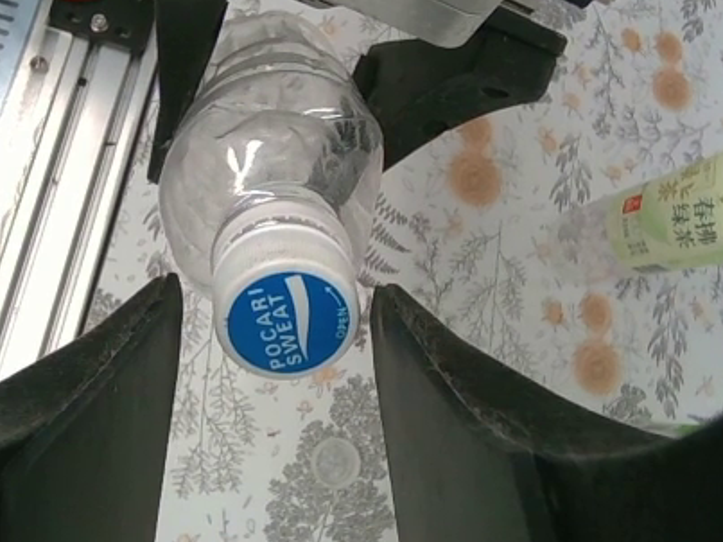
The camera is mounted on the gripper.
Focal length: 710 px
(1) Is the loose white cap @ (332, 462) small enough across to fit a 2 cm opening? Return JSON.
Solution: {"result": false}
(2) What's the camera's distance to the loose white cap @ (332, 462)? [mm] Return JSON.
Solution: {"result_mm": 480}
